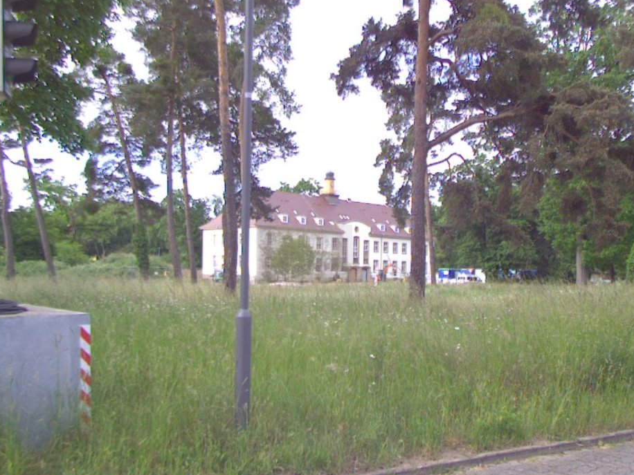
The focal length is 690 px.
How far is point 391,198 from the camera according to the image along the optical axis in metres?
69.5

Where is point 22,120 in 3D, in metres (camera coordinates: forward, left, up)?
(17.29, 7.18, 2.72)

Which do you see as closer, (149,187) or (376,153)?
(149,187)

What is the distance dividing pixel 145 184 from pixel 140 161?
2.72 meters

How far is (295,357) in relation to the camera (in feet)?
21.2

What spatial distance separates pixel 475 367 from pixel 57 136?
14186 millimetres

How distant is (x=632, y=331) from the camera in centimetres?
705

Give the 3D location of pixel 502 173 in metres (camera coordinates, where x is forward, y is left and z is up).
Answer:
(20.56, -5.58, 1.83)

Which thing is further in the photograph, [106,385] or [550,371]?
[550,371]

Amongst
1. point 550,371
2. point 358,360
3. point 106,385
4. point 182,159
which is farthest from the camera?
point 182,159

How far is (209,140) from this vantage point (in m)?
50.2

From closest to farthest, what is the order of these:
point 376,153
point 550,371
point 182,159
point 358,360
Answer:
point 358,360, point 550,371, point 182,159, point 376,153

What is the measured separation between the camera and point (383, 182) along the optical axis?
69.6m

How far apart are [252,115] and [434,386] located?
3018 mm

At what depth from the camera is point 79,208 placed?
2163 inches

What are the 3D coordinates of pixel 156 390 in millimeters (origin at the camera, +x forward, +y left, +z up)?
(6003, 1400, -1292)

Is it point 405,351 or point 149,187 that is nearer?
point 405,351

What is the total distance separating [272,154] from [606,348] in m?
52.2

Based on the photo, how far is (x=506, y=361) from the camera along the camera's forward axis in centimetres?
667

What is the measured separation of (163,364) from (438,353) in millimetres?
2652

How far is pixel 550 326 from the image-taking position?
301 inches

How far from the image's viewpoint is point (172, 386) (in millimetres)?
5652

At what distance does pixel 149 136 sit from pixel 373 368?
39.6 m
